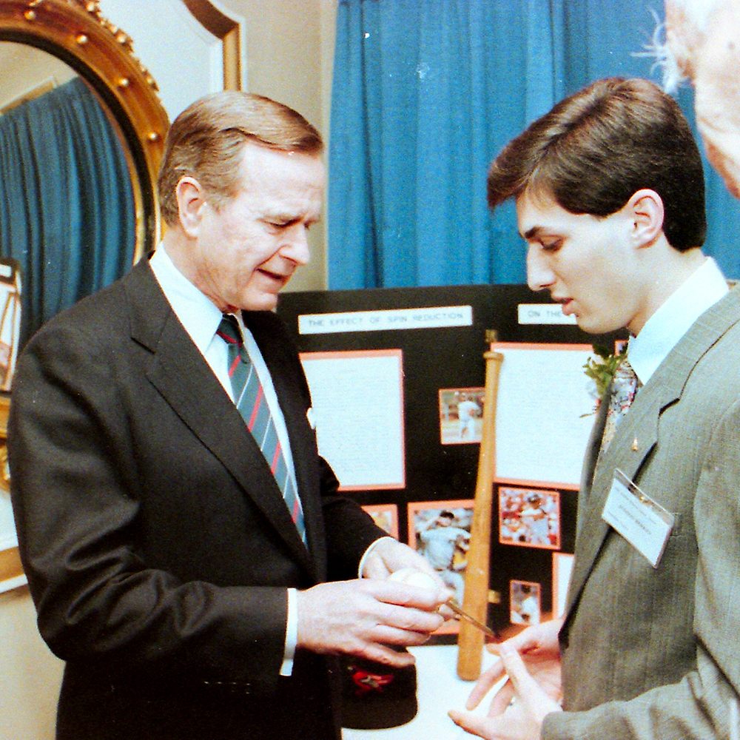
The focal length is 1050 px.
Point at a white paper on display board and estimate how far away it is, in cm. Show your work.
Location: (543, 414)
Endpoints: (539, 483), (546, 344)
Span in the image = sqrt((546 - 539)^2 + (483 - 344)^2) = 139 px
Actual span: about 27.9 cm
Depth = focal length * actual span / span in the image = 1050 * 27.9 / 139 = 210.8 cm
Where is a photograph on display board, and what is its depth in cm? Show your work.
Location: (442, 540)
Endpoints: (435, 502), (456, 630)
Span in the image = sqrt((456 - 435)^2 + (630 - 502)^2) = 130 px
Actual span: about 26.8 cm
Depth = focal length * actual span / span in the image = 1050 * 26.8 / 130 = 216.5 cm
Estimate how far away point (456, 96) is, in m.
2.291
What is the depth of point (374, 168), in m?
2.402
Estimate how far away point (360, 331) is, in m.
2.134
